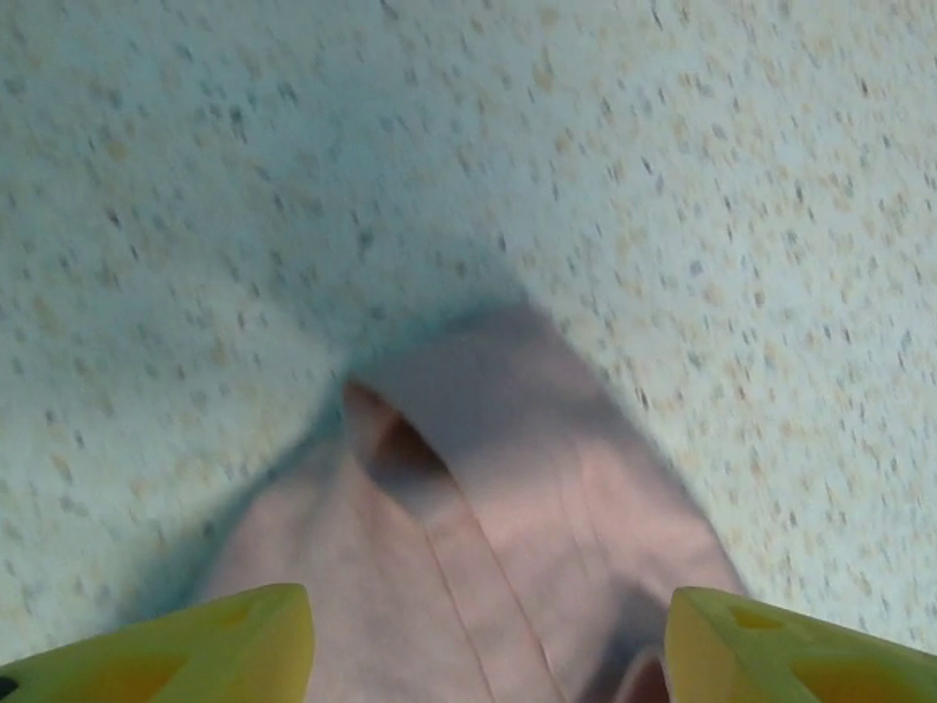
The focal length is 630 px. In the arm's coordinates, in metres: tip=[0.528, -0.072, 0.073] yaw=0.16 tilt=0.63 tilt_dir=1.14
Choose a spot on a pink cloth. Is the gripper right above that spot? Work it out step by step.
Pink cloth: pixel (488, 540)
Going straight down, the gripper lands at: (396, 544)
Offset right in the image ≈ 0.023 m
Offset up in the image ≈ -0.001 m
Image right, in the arm's axes = (cos(yaw), sin(yaw)) = (cos(0.16), sin(0.16)) = (0.987, 0.159)
Image up, in the arm's axes = (-sin(yaw), cos(yaw)) = (-0.159, 0.987)
Move = offset right · image right + offset up · image up = 0.023 · (0.987, 0.159) + (-0.001) · (-0.159, 0.987) = (0.023, 0.003) m
Goal = tip + move = (0.528, -0.072) + (0.023, 0.003) = (0.551, -0.069) m
Length of the move = √(0.023² + 0.003²) = 0.023 m
Lined up (within 0.02 m)? 0.023 ≥ 0.02, so no
